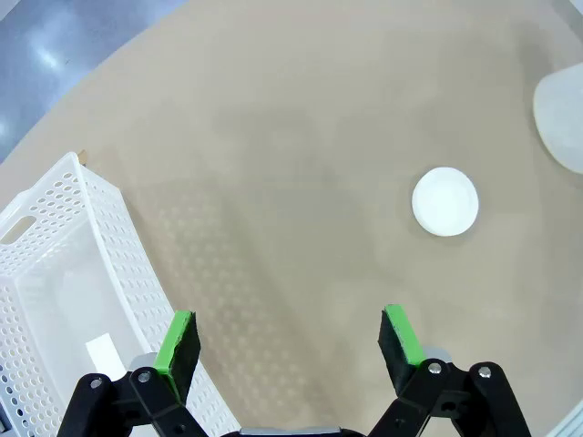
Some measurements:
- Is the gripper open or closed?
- The gripper is open, with its two fingers spread apart.
- The spot at (444, 202) is how far from the point at (67, 242)?
- 0.342 metres.
- Tell me if the point at (131, 402) is farther away than the point at (27, 167). Answer yes or no.
- No.
- How far off is the spot at (444, 202) from whoever took this picture?
- 0.238 metres.
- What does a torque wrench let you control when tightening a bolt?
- How much turning force is applied
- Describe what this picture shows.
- An open black gripper with green tips is over a beige surface that holds a white perforated plastic basket, a small round white object and another white item at the right edge.
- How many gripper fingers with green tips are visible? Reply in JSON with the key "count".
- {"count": 2}
- Let me know the depth of the point at (258, 295).
- 0.251 metres.
